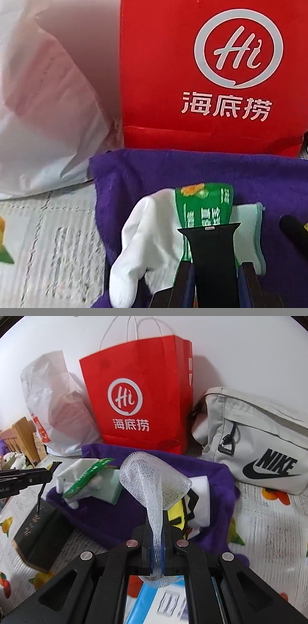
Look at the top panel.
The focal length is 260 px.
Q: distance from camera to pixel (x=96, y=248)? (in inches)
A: ~9 in
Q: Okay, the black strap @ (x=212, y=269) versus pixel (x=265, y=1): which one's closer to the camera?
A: the black strap @ (x=212, y=269)
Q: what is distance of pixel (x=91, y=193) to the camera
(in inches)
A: ~12 in
